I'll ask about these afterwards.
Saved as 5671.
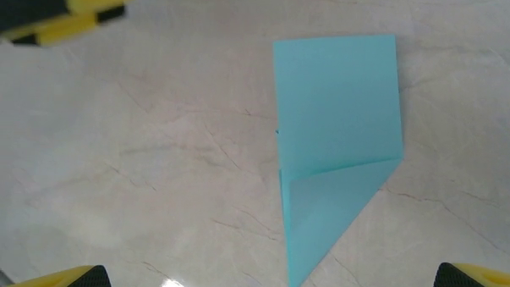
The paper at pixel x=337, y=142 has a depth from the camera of 0.25 metres.
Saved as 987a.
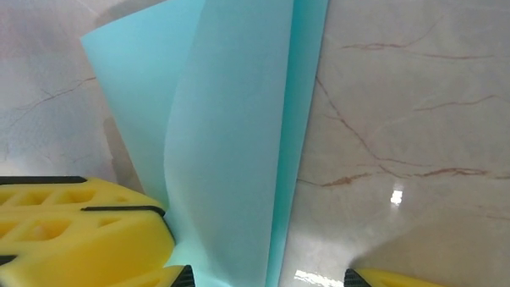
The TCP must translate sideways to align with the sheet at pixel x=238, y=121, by 0.01 metres to the left.
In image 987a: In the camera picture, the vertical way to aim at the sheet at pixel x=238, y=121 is up.
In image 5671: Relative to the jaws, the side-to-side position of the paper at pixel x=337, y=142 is 0.05 metres to the right.
